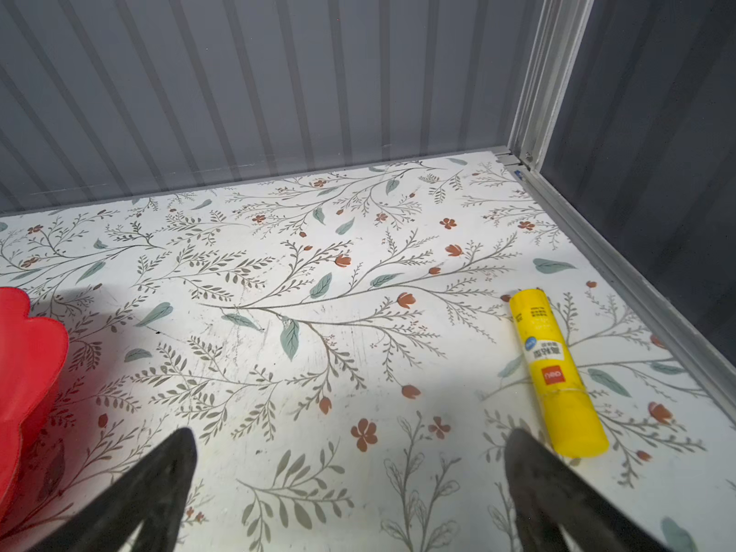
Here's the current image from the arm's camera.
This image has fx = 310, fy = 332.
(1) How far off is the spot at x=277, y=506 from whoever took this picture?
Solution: roughly 170 mm
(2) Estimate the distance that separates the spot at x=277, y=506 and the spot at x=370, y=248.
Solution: roughly 207 mm
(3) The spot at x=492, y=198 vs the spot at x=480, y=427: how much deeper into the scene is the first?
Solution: roughly 157 mm
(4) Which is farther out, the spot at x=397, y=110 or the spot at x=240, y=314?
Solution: the spot at x=397, y=110
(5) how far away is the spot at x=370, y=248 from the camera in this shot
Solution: roughly 308 mm
